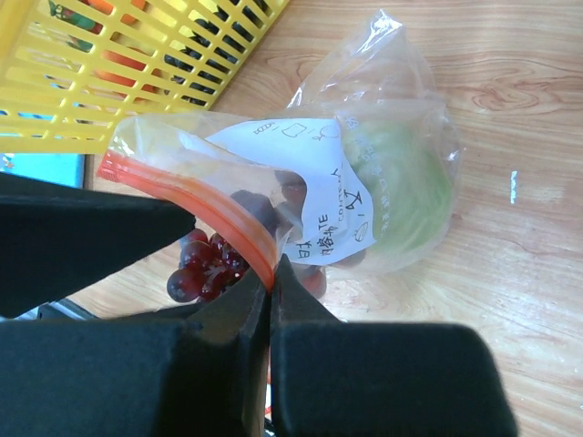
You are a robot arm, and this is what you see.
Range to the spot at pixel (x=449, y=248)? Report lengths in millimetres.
Approximately 299 mm.

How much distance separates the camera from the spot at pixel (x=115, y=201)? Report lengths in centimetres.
11.8 cm or so.

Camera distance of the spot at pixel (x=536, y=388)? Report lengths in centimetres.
About 27.3 cm from the camera.

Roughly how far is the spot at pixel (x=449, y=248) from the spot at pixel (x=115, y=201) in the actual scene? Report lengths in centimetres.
About 26.8 cm.

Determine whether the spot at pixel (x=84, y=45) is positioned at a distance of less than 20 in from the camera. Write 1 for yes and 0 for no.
1

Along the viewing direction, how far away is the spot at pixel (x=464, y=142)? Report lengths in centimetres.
Looks like 29.4 cm.

